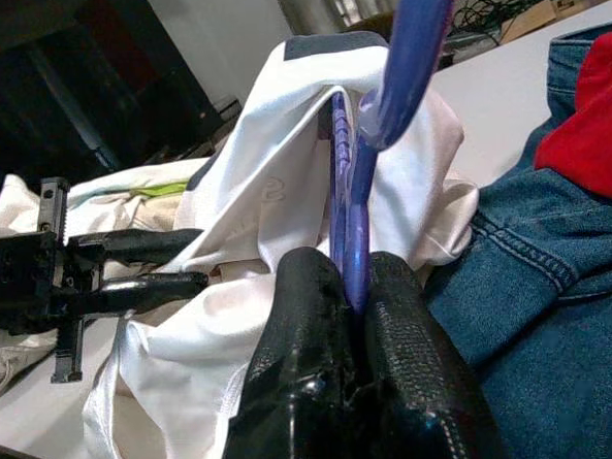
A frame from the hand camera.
Does the spot at (357, 85) lie beyond 5 in of the camera?
a) Yes
b) No
a

what depth is the spot at (396, 272) at
a) 3.2 in
b) 2.0 in
c) 5.1 in
d) 8.2 in
a

Could you tell me how far apart the spot at (259, 204) and the spot at (396, 272) really are?
a) 3.6 in
b) 5.7 in
c) 9.0 in
d) 2.3 in
b

camera to the spot at (259, 204) distance pls
a) 8.6 in
b) 5.5 in
c) 13.4 in
a

Where along the depth axis is the spot at (551, 359), counting from the camera?
a) 7.5 in
b) 3.7 in
a

